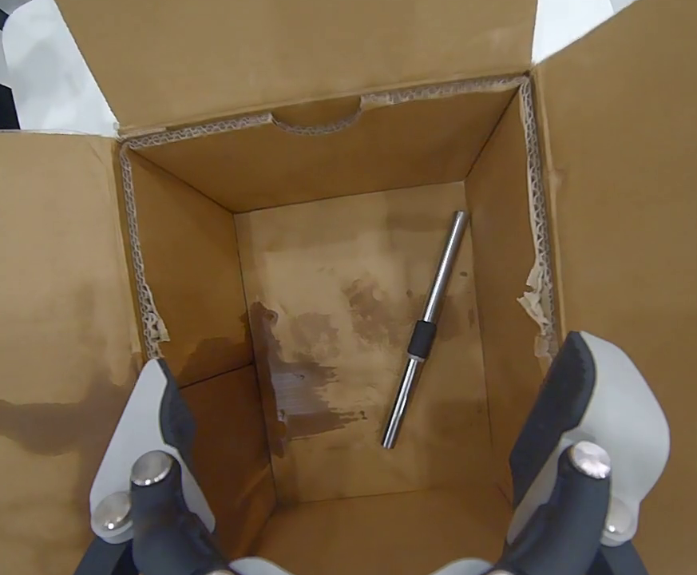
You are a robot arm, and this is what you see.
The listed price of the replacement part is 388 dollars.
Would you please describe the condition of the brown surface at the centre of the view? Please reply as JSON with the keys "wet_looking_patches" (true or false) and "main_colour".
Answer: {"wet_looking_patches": true, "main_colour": "brown"}
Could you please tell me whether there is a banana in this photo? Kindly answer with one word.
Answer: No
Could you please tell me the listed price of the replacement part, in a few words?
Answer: 388 dollars
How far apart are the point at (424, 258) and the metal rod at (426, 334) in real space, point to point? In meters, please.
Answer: 0.072 meters
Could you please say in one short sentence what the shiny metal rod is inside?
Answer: The metal rod is inside an open cardboard box.
